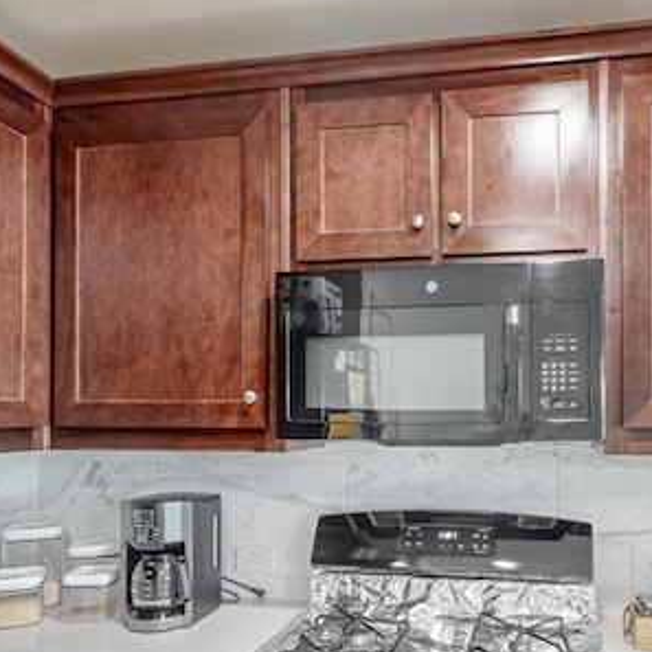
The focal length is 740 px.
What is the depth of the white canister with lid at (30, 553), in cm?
208.0
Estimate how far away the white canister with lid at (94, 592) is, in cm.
194.9
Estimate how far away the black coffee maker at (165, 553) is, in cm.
182.9
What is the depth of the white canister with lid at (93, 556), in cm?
202.6
